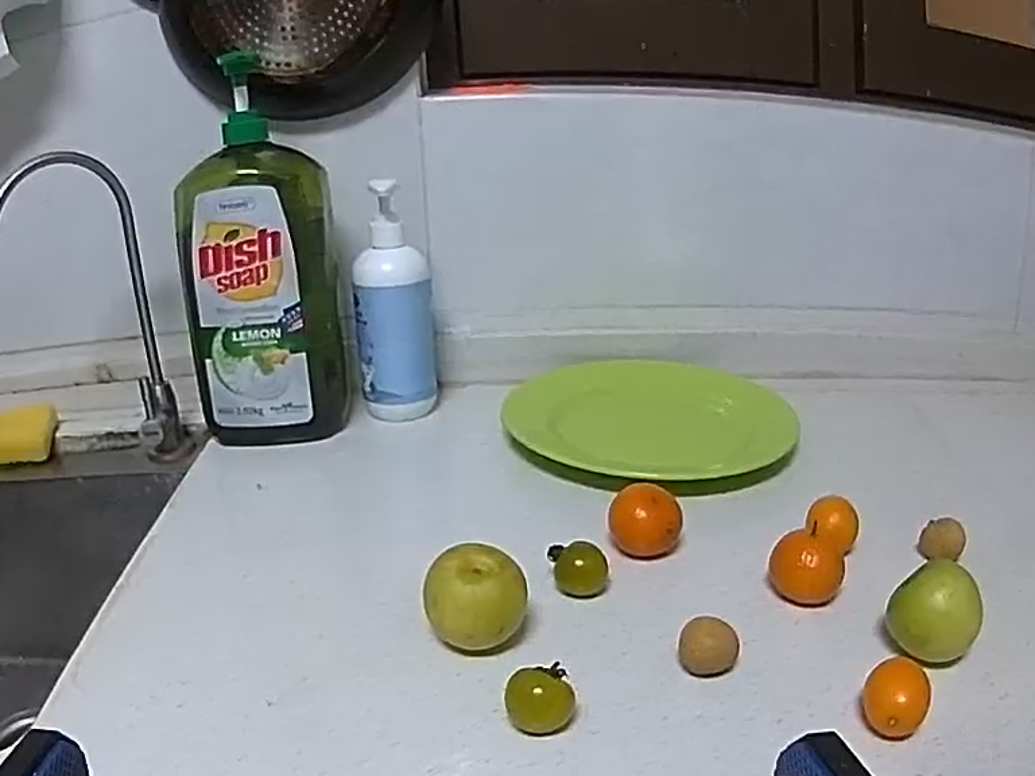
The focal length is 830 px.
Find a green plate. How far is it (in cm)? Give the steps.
Location: (616, 416)
Opposite edges: (501, 411), (797, 430)
Apparent size = sqrt((797 - 501)**2 + (430 - 411)**2) = 297 px
True size ~ 21.9 cm
Distance from the camera = focal length * true size / apparent size = 830 * 21.9 / 297 = 61.2 cm
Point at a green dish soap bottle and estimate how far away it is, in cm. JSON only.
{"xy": [256, 264], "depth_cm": 55.7}
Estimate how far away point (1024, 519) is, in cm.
45.7
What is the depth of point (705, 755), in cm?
31.8
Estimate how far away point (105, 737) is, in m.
0.35
